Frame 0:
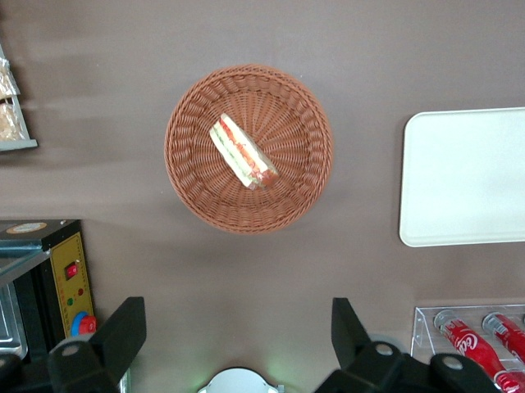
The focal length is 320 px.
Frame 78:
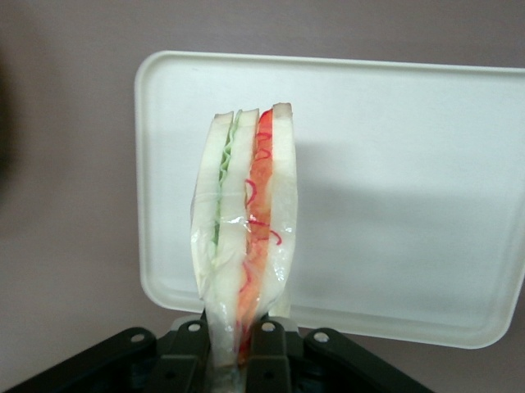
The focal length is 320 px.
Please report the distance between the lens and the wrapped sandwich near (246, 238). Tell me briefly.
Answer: Depth: 12.8cm.
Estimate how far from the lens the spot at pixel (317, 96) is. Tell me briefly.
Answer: Close to 29.1cm.
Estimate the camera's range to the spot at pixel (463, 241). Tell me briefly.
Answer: The depth is 30.5cm.
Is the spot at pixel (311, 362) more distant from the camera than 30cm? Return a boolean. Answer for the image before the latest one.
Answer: true
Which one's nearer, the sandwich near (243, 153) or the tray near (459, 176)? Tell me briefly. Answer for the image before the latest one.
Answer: The sandwich sits closer.
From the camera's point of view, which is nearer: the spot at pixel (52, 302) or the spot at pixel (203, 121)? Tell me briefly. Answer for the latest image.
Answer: Going with the spot at pixel (203, 121).
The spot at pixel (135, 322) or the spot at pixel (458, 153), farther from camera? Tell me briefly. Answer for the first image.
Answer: It's the spot at pixel (458, 153).
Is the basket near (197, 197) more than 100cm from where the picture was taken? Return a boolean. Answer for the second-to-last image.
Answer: false
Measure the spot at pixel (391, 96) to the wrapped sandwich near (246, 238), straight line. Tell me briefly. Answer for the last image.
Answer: roughly 22.4cm
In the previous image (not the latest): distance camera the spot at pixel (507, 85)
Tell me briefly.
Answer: 58.0cm or so.
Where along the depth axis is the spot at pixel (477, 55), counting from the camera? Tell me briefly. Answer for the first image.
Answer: That's 56.9cm.
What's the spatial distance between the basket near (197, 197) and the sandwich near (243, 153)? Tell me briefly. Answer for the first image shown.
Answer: 14.4cm or so.
